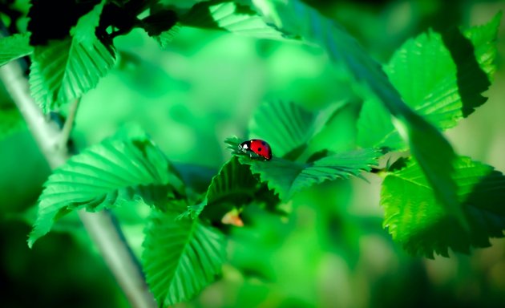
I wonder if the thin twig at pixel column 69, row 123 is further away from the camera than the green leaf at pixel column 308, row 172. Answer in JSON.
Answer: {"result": true}
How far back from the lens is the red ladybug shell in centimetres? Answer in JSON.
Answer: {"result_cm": 17.6}
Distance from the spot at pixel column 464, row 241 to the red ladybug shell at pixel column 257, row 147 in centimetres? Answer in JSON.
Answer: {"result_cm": 5.2}
